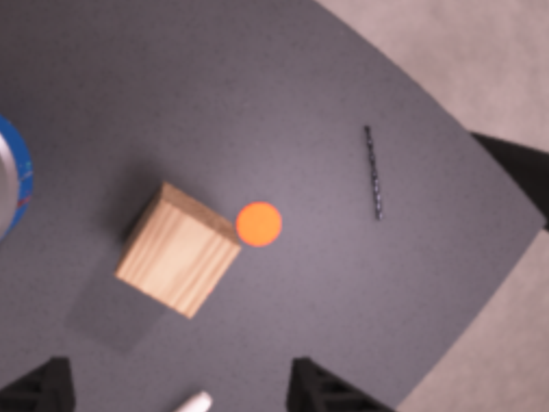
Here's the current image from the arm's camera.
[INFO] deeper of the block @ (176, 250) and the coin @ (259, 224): The coin.
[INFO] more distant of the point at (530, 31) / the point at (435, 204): The point at (530, 31).
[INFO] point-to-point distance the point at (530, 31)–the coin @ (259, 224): 126.8cm.
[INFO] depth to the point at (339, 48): 26.5cm.
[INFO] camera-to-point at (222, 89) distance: 25.9cm.
